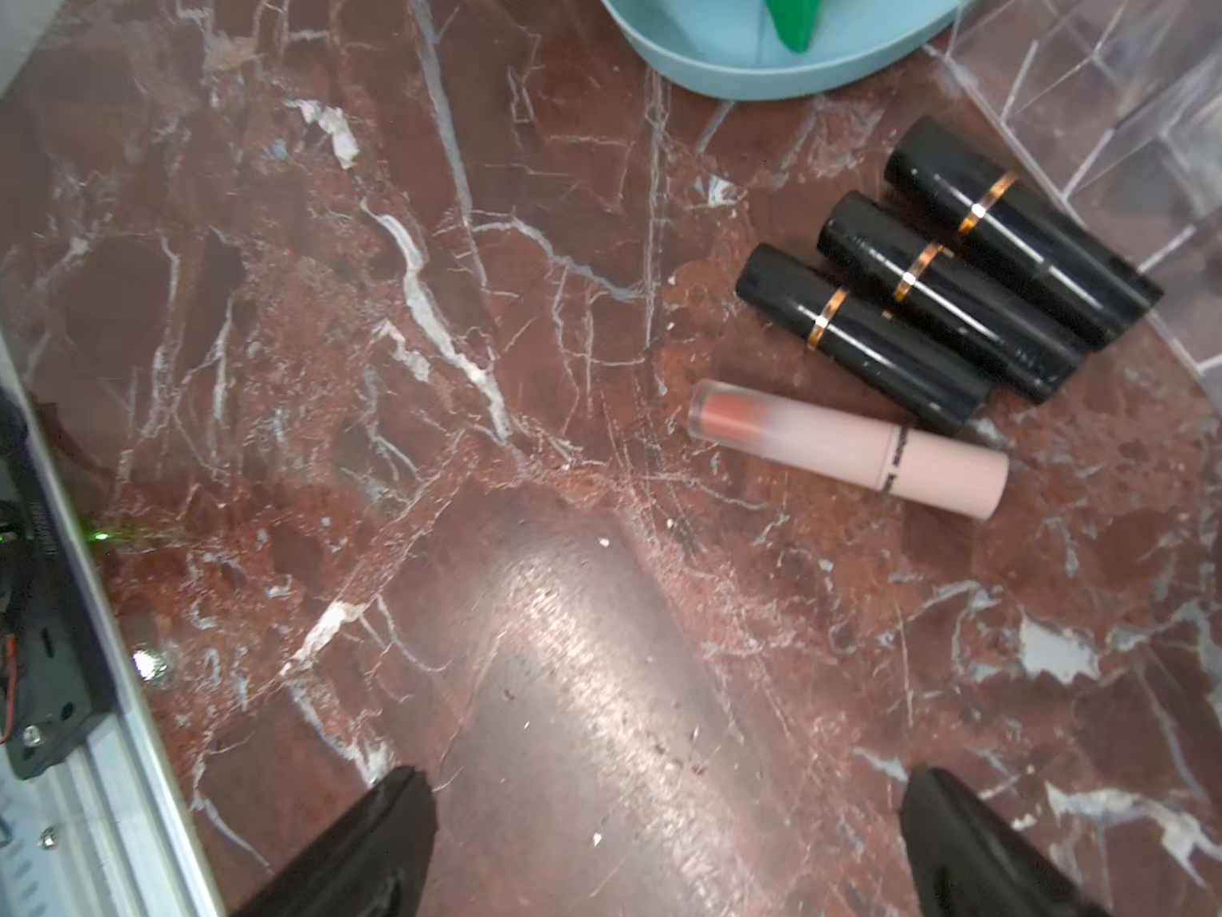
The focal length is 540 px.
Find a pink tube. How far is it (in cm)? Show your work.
Pixel: (871, 453)
Opposite edges: (692, 404), (1002, 489)
Span in the image = √((1002 − 692)² + (489 − 404)²) = 321 px
Physical span ≈ 9.1 cm
Distance = focal length × physical span ÷ span in the image = 540 × 9.1 ÷ 321 = 15.3 cm
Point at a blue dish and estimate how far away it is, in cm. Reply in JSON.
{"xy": [712, 45], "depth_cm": 19.3}
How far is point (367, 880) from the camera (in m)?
0.075
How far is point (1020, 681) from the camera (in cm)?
15.7
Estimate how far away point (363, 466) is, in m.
0.232
